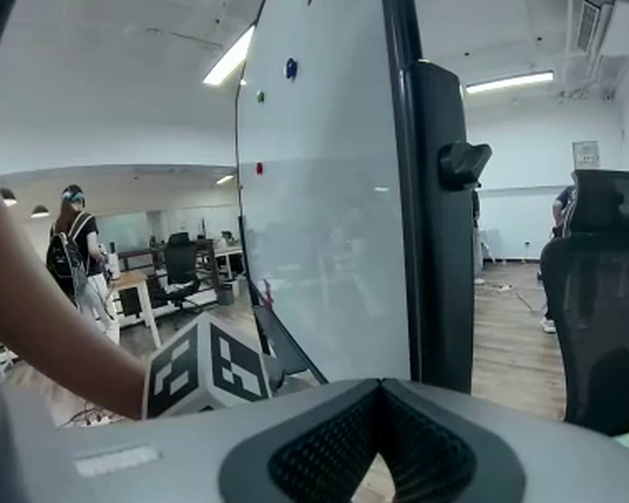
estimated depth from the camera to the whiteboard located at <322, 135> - 25.3 cm.
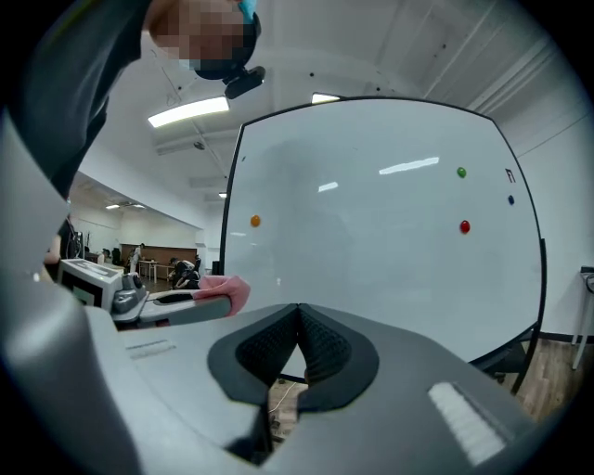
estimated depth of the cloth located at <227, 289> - 15.7 cm.
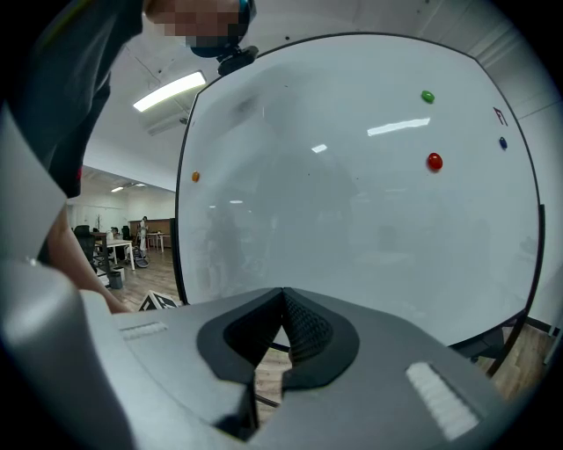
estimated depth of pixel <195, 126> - 37.4 cm.
